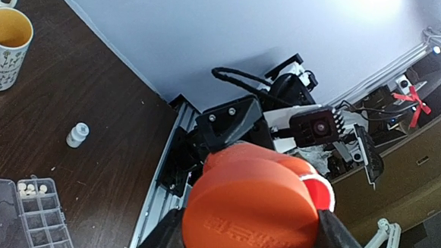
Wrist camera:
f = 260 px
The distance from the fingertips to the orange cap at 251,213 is 1.5 cm.
